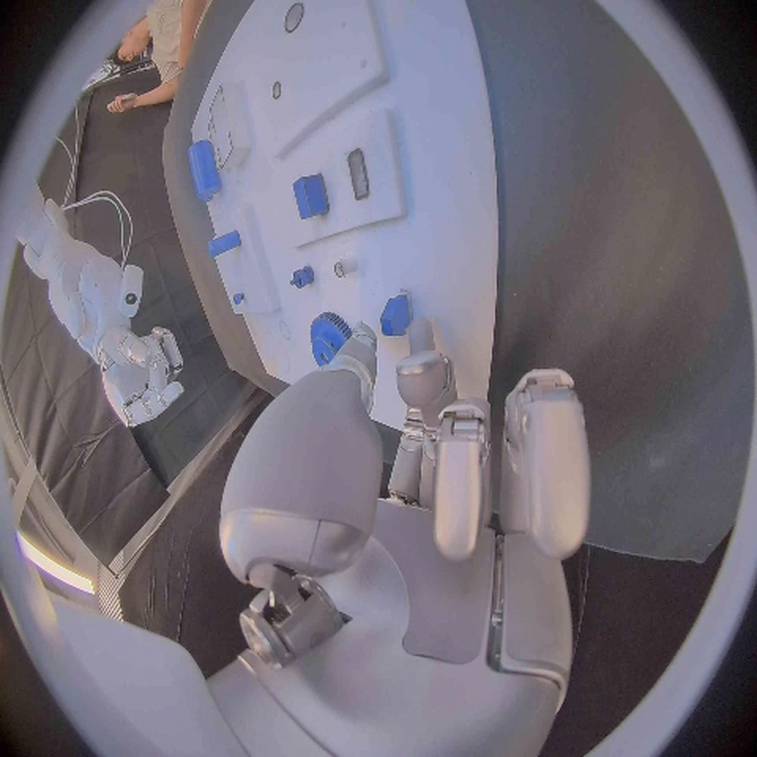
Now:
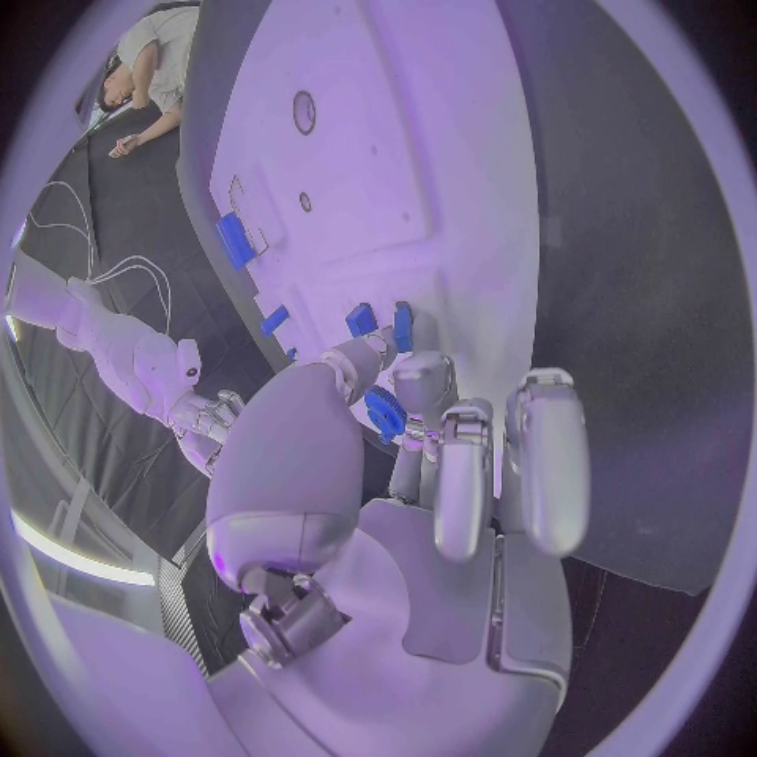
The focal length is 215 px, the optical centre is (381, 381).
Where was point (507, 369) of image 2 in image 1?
[469, 215]
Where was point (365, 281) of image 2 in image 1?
[319, 156]
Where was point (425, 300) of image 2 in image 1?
[376, 146]
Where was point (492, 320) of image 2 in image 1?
[447, 154]
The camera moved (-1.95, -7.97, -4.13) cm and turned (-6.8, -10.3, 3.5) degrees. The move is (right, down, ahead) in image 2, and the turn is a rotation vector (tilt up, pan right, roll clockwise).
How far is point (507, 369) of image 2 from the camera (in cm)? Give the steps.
In image 1: (469, 215)
Lens distortion: too large to triangulate
Depth by eye ≈ 12.0 cm
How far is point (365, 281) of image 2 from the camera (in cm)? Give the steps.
In image 1: (319, 156)
Lens distortion: too large to triangulate
Depth by eye ≈ 14.9 cm
